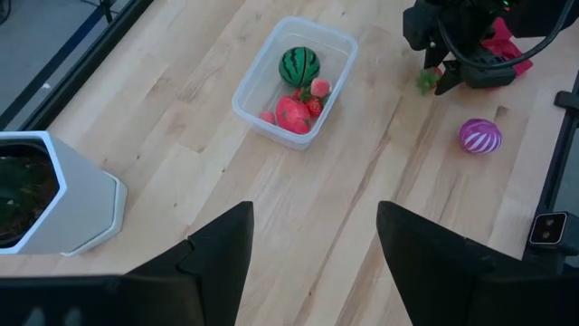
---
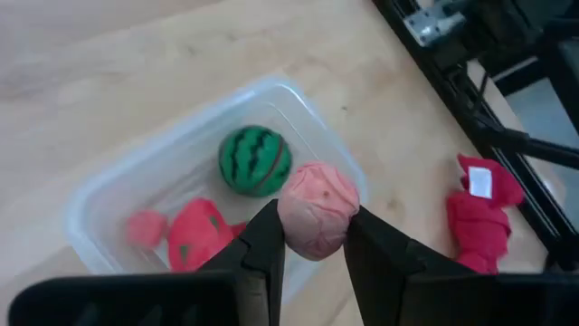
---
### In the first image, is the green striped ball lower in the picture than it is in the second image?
no

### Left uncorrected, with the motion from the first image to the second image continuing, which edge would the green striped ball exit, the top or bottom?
bottom

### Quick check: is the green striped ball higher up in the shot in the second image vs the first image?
no

